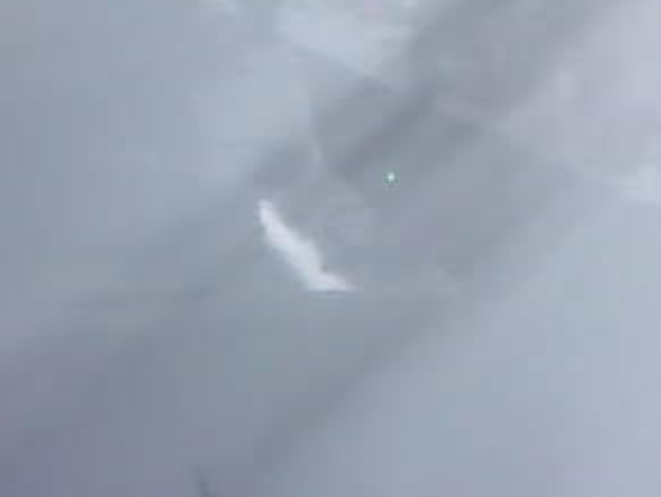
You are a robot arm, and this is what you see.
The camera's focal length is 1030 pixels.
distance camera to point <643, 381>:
0.583 metres
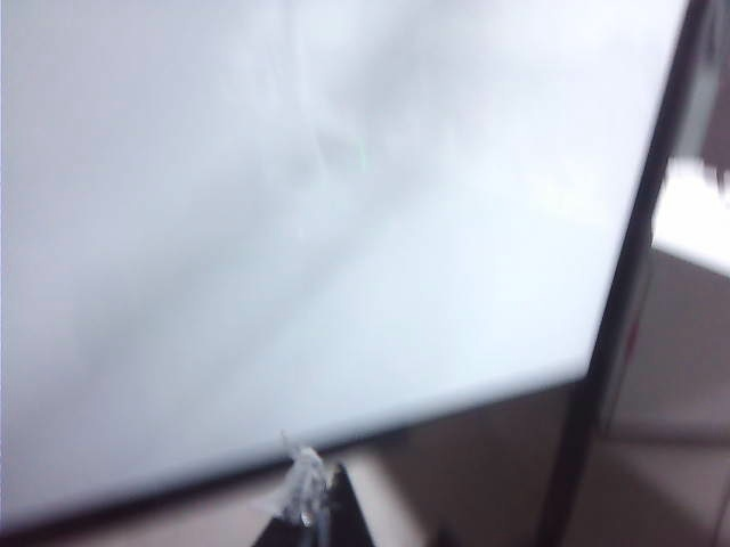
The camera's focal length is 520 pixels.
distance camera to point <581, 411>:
0.790 metres
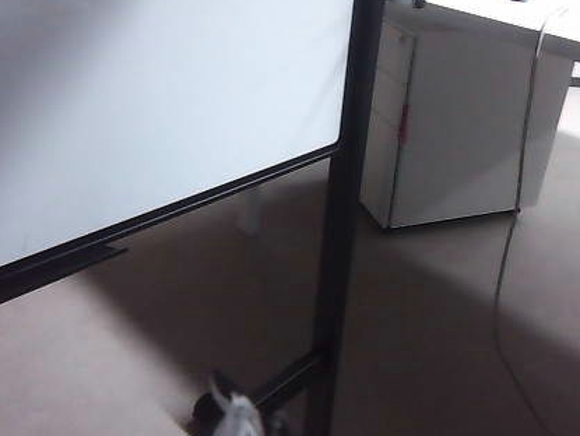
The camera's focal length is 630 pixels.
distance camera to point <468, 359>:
1.372 metres
